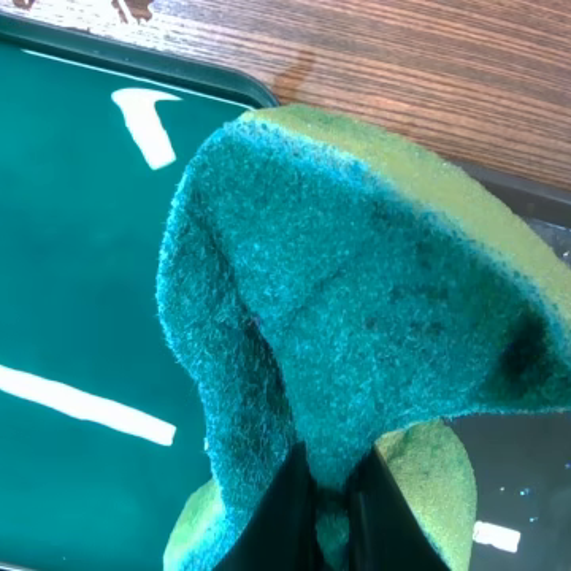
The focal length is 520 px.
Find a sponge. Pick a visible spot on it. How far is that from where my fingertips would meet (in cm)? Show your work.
Where the fingertips would meet: at (333, 469), depth ≈ 9.5 cm
Sponge: at (376, 310), depth ≈ 7.7 cm
Ahead = object depth - fingertip depth = 7.7 - 9.5 = -1.8 cm
Right of the fingertips ≈ 0.7 cm
Down from the fingertips ≈ -3.0 cm
Straight-line distance = √(ahead² + right² + down²) = √((-1.8)² + 0.7² + (-3.0)²) = 3.6 cm
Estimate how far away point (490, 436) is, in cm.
24.4
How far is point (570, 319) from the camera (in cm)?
7.2
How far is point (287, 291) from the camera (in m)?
0.080
